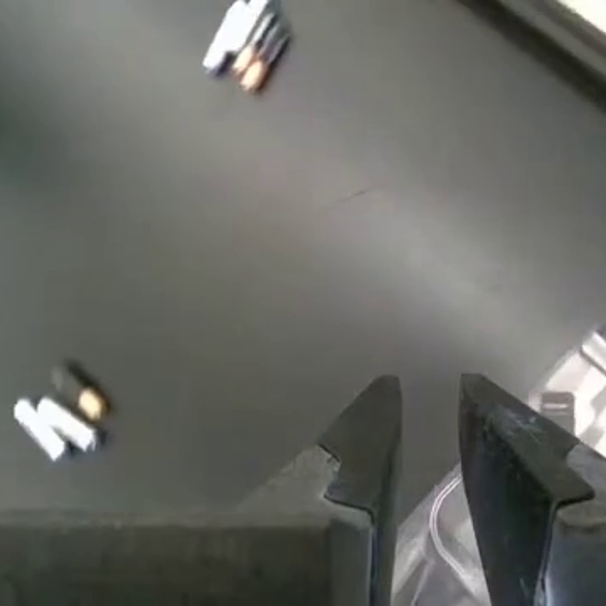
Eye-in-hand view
[request] Which side of the copper-tipped battery at pixel <73, 386> do I put my fingers on to slide it farther from the gripper, right or left, in the camera view?
[reply] right
[request] Would a small move of the gripper to the camera's left take it farther from the copper-tipped battery at pixel <73, 386>?
[reply] no
